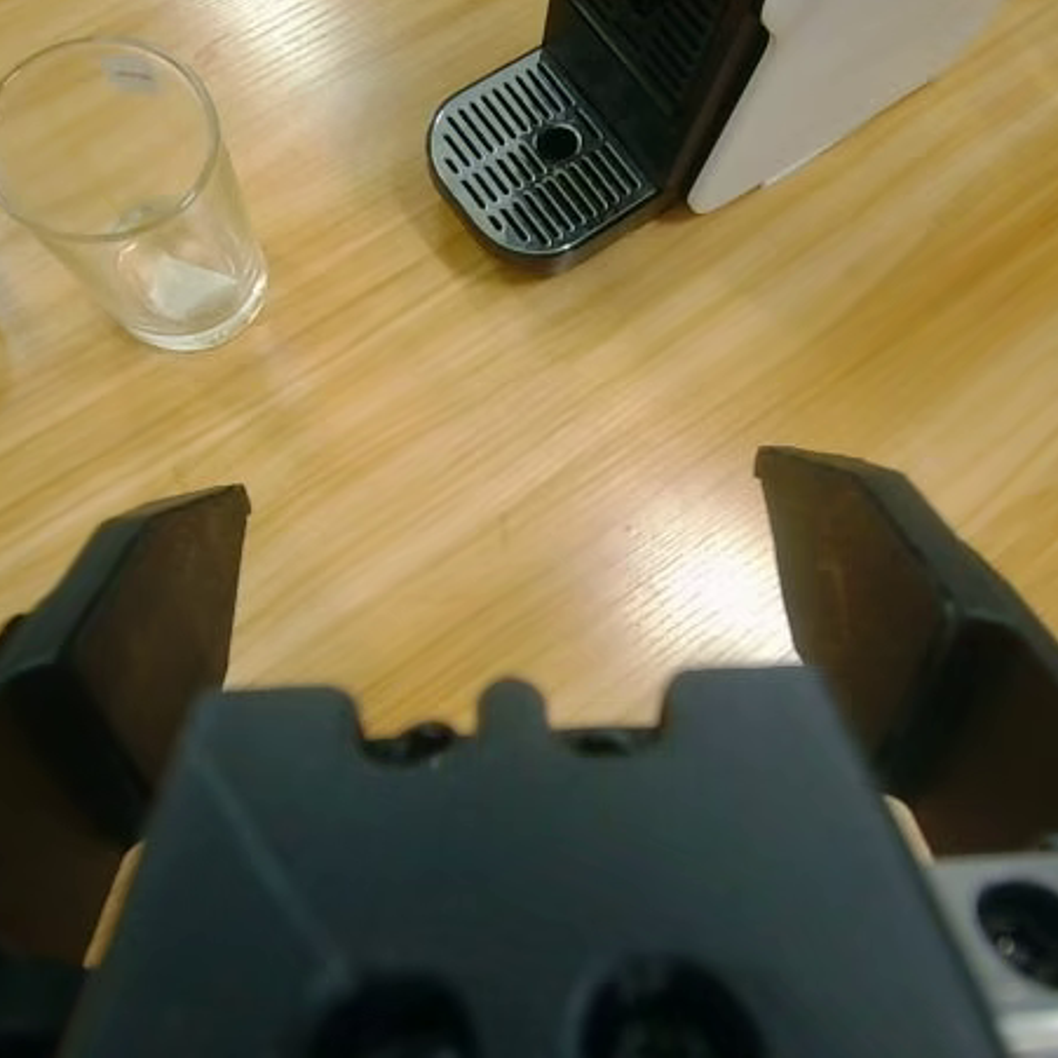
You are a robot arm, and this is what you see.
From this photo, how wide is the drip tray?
7.4 cm
